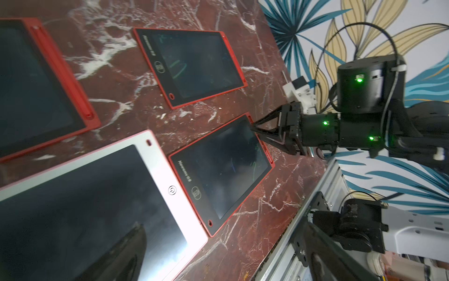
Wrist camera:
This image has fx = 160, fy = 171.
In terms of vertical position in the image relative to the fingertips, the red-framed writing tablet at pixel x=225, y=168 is further up.
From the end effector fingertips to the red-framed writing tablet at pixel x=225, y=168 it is 8 inches.
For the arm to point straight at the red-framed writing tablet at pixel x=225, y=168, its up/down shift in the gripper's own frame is 4 inches down.
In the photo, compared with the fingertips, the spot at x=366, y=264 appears lower.
